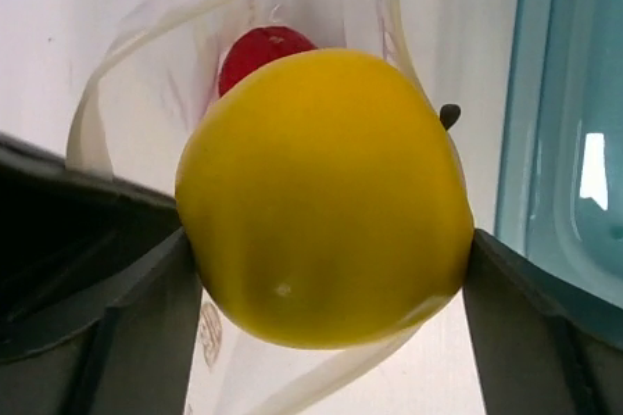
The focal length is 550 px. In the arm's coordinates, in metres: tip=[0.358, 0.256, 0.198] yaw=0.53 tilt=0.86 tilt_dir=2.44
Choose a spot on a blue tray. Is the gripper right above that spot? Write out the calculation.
Blue tray: pixel (612, 96)
Going straight down, the gripper lands at: (333, 241)
Error right in the image: about 0.086 m
Error up in the image: about 0.047 m
Image right, in the arm's axes = (cos(yaw), sin(yaw)) = (cos(0.53), sin(0.53)) = (0.863, 0.506)
Image up, in the arm's axes = (-sin(yaw), cos(yaw)) = (-0.506, 0.863)
Move = error right * image right + error up * image up = 0.086 * (0.863, 0.506) + 0.047 * (-0.506, 0.863) = (0.050, 0.084) m
Target = tip + move = (0.358, 0.256) + (0.050, 0.084) = (0.408, 0.340) m
Length of the move = sqrt(0.050^2 + 0.084^2) = 0.098 m
Lined up (within 0.02 m)? 0.098 >= 0.02, so no
